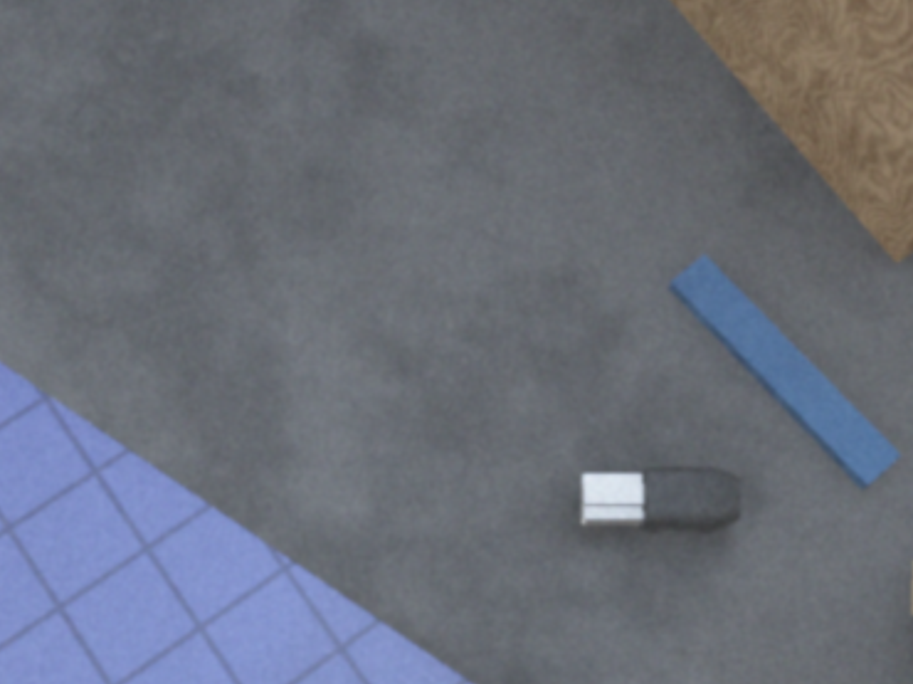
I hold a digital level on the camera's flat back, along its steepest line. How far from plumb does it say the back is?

68°

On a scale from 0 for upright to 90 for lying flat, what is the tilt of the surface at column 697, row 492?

90°

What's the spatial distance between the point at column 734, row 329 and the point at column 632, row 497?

5.8cm

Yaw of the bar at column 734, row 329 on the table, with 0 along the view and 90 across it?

39°

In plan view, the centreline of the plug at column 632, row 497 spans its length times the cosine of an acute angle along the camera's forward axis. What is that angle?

89°

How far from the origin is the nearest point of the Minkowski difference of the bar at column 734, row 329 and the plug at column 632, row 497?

2.6cm

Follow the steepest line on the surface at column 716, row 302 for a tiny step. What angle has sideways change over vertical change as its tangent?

89°

